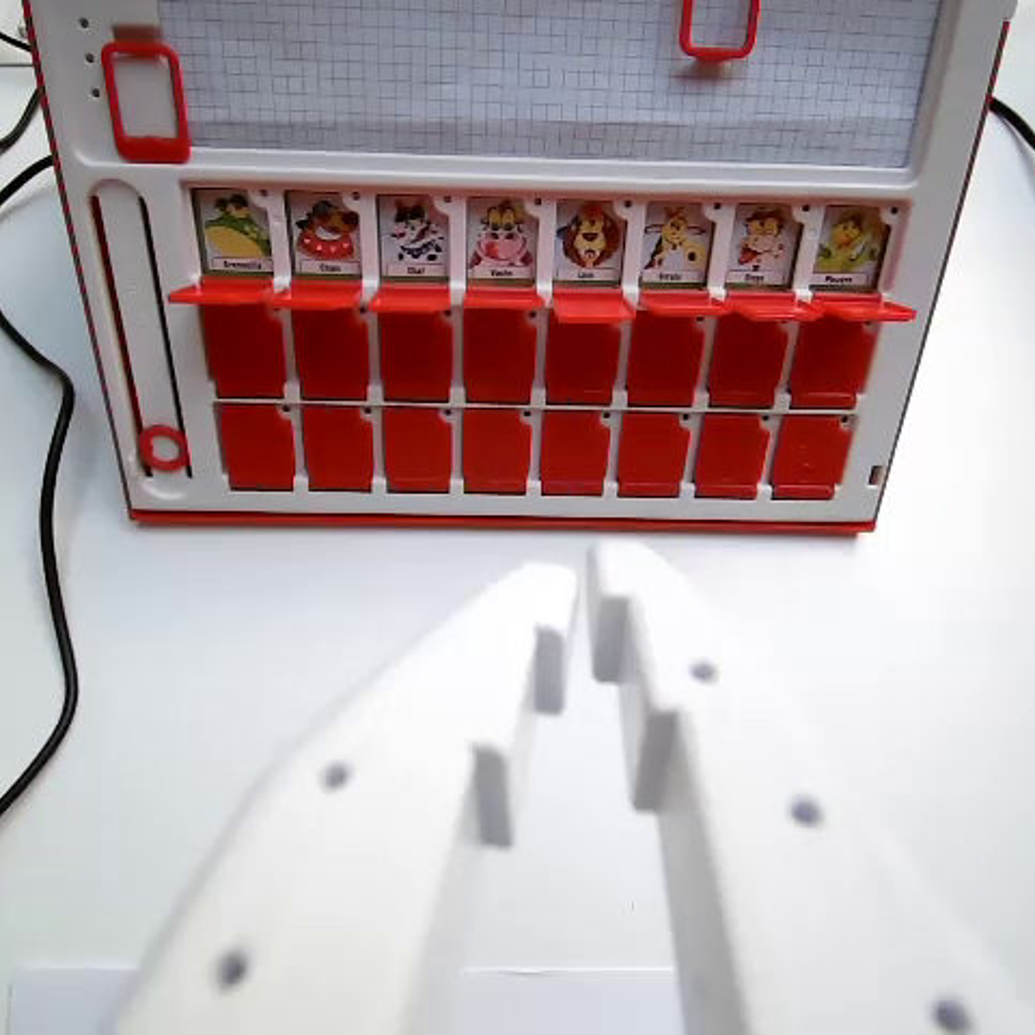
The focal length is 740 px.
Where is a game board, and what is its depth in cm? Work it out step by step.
Position in the image: (520, 259)
Endpoints: (78, 265), (943, 265)
Apparent size = 943 − 78 = 865 px
Physical size ≈ 30.8 cm
Distance from the camera = focal length × physical size / apparent size = 740 × 30.8 / 865 = 26.3 cm
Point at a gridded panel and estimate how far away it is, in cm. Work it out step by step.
Position in the image: (542, 74)
Endpoints: (186, 84), (921, 84)
Apparent size = 921 − 186 = 735 px
Physical size ≈ 24.2 cm
Distance from the camera = focal length × physical size / apparent size = 740 × 24.2 / 735 = 24.4 cm
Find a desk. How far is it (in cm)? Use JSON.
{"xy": [1016, 561], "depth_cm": 32.3}
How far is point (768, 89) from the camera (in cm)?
24.9
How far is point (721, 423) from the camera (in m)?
0.297
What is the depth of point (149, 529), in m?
0.315
